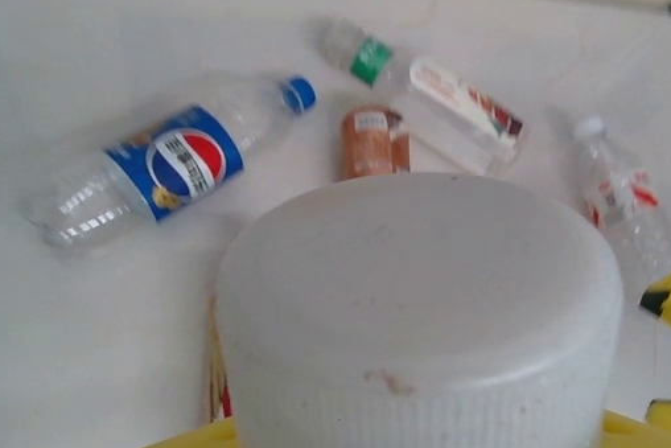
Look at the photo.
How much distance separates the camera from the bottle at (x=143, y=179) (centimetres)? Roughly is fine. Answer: 35 cm
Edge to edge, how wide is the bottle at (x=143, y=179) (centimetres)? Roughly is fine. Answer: 6 cm
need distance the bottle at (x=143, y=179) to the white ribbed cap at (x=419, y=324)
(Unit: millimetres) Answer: 348 mm
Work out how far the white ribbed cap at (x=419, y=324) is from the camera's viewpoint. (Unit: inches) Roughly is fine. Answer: 2 in
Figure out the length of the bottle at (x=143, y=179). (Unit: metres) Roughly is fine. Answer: 0.23 m
